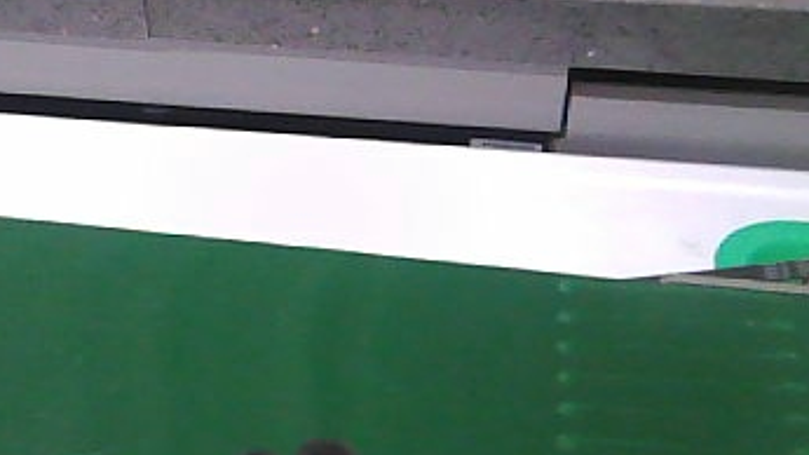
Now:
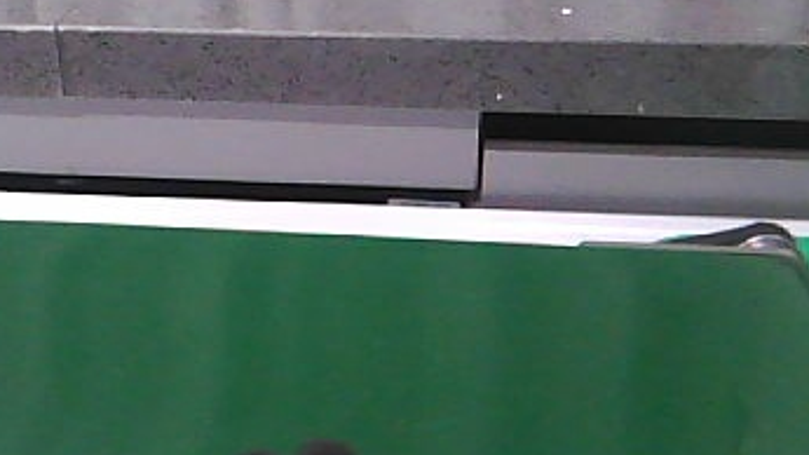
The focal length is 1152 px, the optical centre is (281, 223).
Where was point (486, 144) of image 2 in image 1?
[574, 89]
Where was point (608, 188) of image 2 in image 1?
[695, 137]
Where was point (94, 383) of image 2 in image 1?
[199, 445]
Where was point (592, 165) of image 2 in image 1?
[680, 114]
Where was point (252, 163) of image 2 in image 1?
[335, 100]
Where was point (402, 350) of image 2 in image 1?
[485, 413]
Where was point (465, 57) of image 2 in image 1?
[558, 15]
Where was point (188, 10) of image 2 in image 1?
out of view
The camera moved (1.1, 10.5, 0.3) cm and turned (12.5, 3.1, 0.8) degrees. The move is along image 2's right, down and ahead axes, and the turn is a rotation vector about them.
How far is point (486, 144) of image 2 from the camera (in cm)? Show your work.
Same point in image 1: (574, 89)
Lens distortion: small
Without the rotation = (574, 89) rotated by (-12.5, -3.1, -0.8) degrees = (508, 338)
Parallax in y = 338 - 144 = 194 px
Pixels from centre = 338 - 223 = 115 px
Depth = (focal length * move down - pixels from centre * move ahead) / parallax = (1152 * 10.5 - 115 * 0.3) / 194 = (12096 - 34.5) / 194 = 12061.5 / 194 = 62.2 cm
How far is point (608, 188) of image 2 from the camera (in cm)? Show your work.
Same point in image 1: (695, 137)
Lens distortion: small
Without the rotation = (695, 137) rotated by (-12.5, -3.1, -0.8) degrees = (629, 384)
Parallax in y = 384 - 188 = 196 px
Pixels from centre = 384 - 223 = 161 px
Depth = (focal length * move down - pixels from centre * move ahead) / parallax = (1152 * 10.5 - 161 * 0.3) / 196 = (12096 - 48.3) / 196 = 12047.7 / 196 = 61.5 cm
